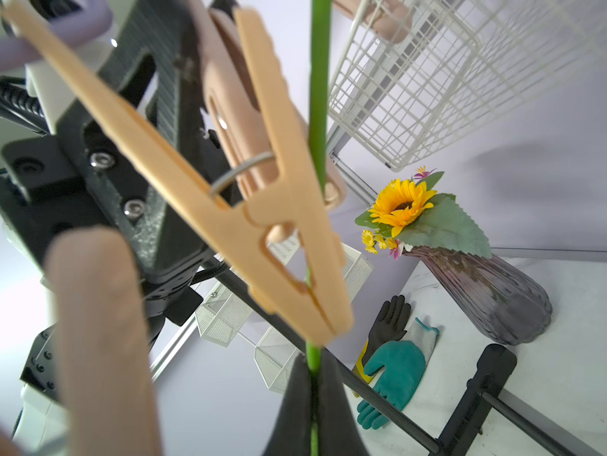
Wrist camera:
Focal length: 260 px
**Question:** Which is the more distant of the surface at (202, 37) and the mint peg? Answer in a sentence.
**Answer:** This photo doesn't show any mint peg.

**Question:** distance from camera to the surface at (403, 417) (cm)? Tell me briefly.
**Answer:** 32.7 centimetres or so.

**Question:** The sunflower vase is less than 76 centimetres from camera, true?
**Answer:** yes

